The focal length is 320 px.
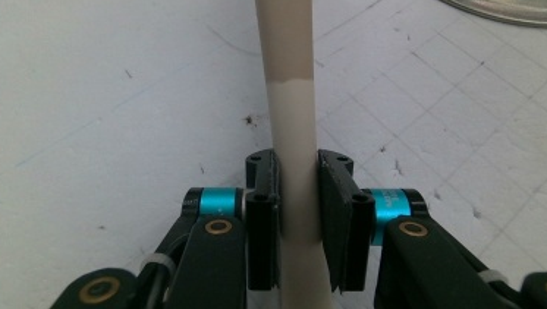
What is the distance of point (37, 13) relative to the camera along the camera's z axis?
0.150 m

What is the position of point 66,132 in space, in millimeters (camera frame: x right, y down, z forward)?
(-81, -9, 122)

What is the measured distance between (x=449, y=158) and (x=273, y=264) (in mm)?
86

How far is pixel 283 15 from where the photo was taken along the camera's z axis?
0.278ft

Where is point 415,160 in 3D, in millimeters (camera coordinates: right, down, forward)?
(54, 2, 121)

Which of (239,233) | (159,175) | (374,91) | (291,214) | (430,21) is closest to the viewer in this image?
(239,233)

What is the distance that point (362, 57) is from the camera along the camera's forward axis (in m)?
0.144

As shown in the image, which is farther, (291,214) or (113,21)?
(113,21)

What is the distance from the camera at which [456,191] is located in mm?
116

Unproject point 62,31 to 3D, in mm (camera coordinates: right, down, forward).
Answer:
(-98, -57, 145)

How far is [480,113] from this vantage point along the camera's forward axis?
0.132 m

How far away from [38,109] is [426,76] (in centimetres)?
16.2

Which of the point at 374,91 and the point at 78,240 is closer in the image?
the point at 78,240

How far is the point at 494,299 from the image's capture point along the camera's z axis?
5.0cm

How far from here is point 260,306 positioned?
0.085 metres

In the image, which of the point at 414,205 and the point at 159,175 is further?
the point at 159,175

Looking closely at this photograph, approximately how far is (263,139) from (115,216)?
59 mm

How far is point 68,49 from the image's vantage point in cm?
14.1

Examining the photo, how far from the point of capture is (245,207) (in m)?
0.071

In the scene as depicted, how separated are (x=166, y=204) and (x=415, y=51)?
0.125 meters

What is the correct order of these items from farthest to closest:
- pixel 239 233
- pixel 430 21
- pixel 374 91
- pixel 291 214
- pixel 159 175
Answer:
pixel 430 21 → pixel 374 91 → pixel 159 175 → pixel 291 214 → pixel 239 233

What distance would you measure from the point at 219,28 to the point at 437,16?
0.346 ft

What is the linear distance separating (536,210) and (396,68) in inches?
2.96
